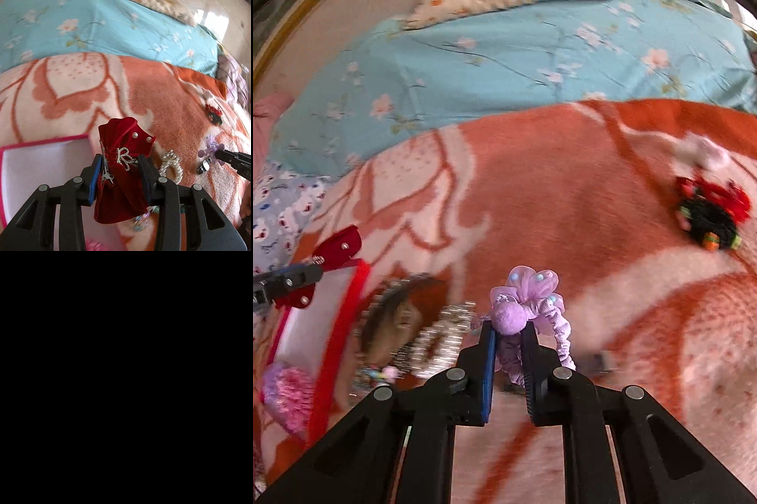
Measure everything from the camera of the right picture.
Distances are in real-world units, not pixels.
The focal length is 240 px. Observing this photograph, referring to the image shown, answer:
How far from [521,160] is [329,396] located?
425mm

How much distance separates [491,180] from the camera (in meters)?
0.353

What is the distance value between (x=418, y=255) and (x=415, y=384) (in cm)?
18.3

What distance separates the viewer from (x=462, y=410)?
2.30 inches

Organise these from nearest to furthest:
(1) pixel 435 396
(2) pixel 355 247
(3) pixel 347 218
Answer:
1. (1) pixel 435 396
2. (2) pixel 355 247
3. (3) pixel 347 218

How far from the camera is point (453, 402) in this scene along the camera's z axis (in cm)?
6.2

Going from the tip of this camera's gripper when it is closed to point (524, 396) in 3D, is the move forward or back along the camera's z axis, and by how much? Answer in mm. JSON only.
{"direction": "forward", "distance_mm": 26}

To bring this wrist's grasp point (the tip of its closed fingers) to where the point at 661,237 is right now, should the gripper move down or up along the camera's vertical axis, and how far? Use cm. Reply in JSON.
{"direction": "up", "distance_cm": 5.9}

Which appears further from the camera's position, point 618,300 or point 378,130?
point 378,130

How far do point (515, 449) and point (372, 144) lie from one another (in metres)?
0.619

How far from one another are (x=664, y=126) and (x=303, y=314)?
71.6 centimetres

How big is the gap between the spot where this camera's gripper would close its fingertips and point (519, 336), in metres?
0.018

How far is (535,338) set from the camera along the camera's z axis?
0.098 meters

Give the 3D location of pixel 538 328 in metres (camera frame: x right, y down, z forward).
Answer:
(0.018, 0.040, 0.120)

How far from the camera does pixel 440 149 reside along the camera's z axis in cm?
41.1

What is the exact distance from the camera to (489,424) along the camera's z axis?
0.141 metres

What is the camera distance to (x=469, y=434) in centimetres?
13.8

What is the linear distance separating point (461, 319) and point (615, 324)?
0.457ft

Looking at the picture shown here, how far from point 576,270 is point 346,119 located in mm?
592

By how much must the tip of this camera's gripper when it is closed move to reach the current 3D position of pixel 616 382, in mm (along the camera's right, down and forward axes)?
(76, 45, 6)

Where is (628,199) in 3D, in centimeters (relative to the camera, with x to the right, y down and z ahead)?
(13.3, -5.8, 23.0)

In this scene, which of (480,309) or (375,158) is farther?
(375,158)

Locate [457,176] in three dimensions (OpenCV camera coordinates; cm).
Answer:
(-8.3, -13.1, 39.4)

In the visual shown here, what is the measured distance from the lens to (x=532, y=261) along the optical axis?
238mm

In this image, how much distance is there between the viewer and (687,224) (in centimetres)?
17.6

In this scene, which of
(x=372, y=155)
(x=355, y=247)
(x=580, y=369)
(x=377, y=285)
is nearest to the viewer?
(x=580, y=369)
